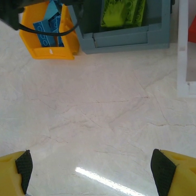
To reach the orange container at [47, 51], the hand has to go left.
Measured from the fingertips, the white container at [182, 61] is 18.0 cm away.
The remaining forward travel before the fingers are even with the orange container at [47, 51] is 29.8 cm.
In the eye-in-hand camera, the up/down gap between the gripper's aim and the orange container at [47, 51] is 0.9 cm up.
